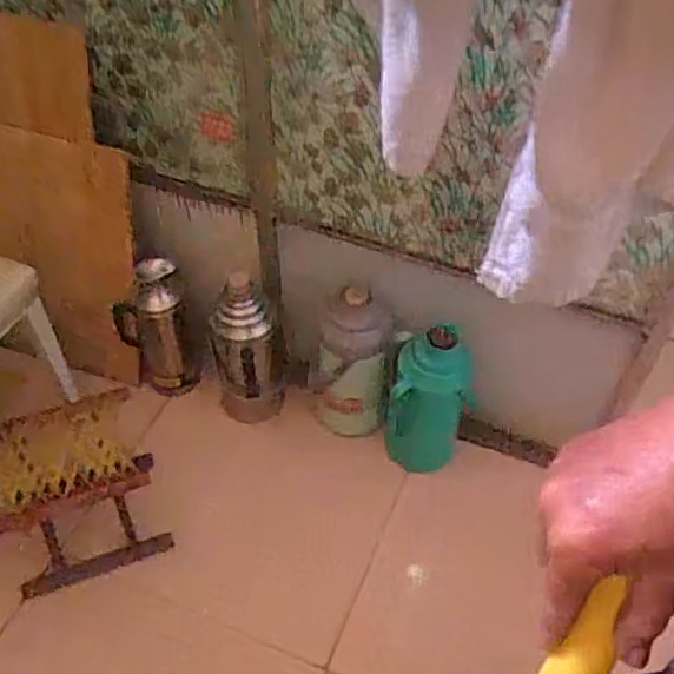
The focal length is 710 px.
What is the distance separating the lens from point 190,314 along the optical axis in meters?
1.520

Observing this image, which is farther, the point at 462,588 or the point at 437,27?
the point at 462,588

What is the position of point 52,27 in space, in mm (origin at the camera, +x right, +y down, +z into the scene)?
(-500, -543, 1255)

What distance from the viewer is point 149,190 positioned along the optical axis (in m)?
1.416

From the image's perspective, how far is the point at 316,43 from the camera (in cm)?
110.9

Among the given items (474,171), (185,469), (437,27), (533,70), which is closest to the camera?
(437,27)

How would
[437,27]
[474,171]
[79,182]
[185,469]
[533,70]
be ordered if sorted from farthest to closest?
[185,469], [79,182], [474,171], [533,70], [437,27]

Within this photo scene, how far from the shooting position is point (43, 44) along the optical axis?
126.9 cm

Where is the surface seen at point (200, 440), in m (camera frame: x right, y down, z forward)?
(-0.304, 0.230, 1.596)

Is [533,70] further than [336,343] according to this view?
No

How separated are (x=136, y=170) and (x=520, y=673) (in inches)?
56.45

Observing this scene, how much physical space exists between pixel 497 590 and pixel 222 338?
0.910 m

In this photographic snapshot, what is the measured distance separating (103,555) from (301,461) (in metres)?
0.481

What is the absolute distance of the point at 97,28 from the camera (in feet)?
4.080

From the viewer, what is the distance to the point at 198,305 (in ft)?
4.909

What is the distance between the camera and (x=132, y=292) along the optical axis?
148.2 cm

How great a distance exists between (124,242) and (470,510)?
38.58 inches

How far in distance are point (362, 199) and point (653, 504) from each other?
1.086 m

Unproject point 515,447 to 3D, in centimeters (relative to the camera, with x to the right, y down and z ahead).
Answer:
(40.2, 24.8, 160.8)

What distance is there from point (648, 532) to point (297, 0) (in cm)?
92.8

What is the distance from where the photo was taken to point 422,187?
125.1 cm

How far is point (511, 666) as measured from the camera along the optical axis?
66.78 inches

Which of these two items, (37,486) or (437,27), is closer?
(437,27)
